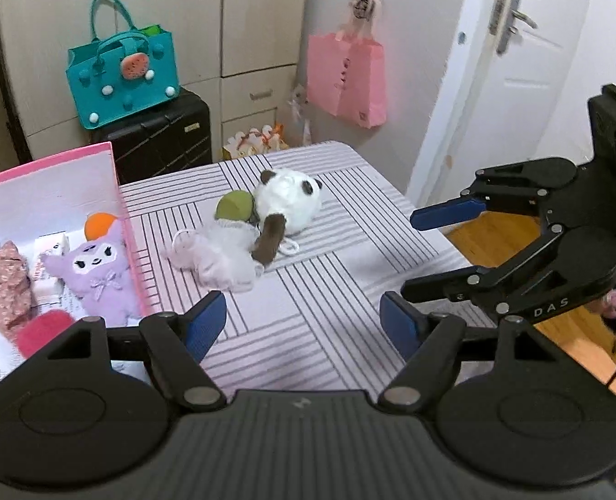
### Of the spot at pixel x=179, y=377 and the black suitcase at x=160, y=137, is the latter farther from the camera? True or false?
true

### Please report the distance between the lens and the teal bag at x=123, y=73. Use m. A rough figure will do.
That's 0.64m.

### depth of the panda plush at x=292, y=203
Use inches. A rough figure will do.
The panda plush at x=292, y=203 sits about 14in away.

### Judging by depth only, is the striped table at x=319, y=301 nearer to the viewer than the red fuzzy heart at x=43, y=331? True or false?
false

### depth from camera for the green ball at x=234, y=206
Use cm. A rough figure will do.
36cm, roughly.

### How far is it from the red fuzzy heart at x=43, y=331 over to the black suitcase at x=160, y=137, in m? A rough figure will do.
Looks like 0.72m.

